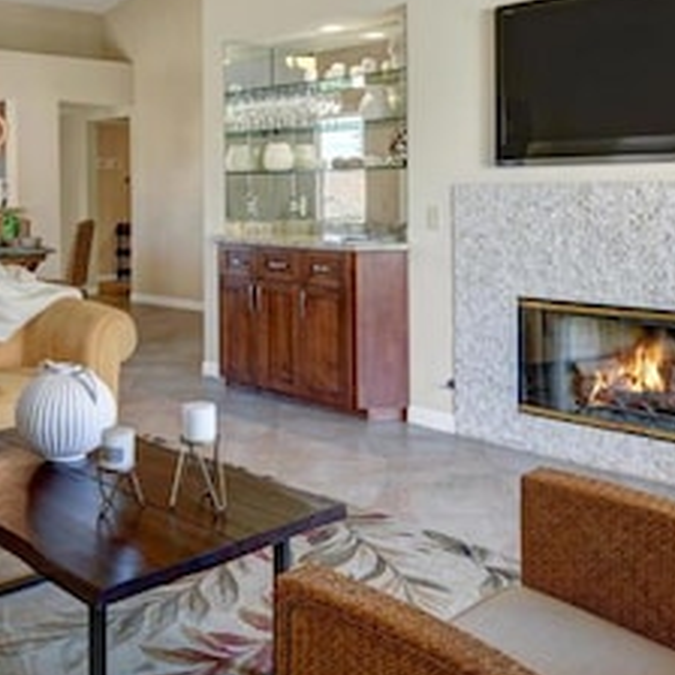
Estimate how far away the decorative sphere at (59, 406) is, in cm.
265.8
